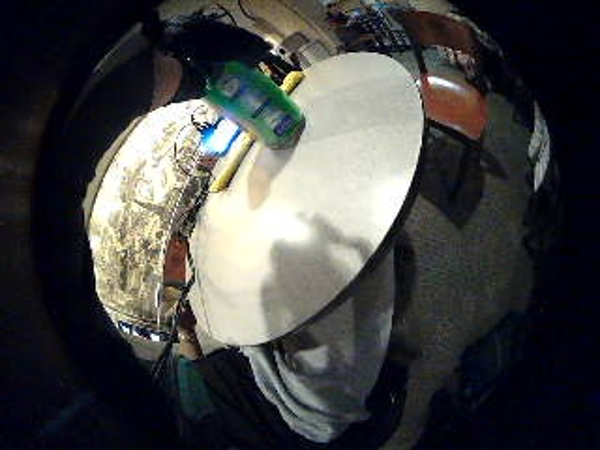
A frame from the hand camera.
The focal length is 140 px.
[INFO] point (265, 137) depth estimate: 6.1 in.
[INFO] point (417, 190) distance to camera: 2.9 in.
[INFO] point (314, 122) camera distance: 5.5 in.
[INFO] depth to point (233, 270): 6.1 in.
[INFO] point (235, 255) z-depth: 6.3 in.
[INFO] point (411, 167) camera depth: 2.5 in.
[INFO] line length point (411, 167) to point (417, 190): 0.7 in.
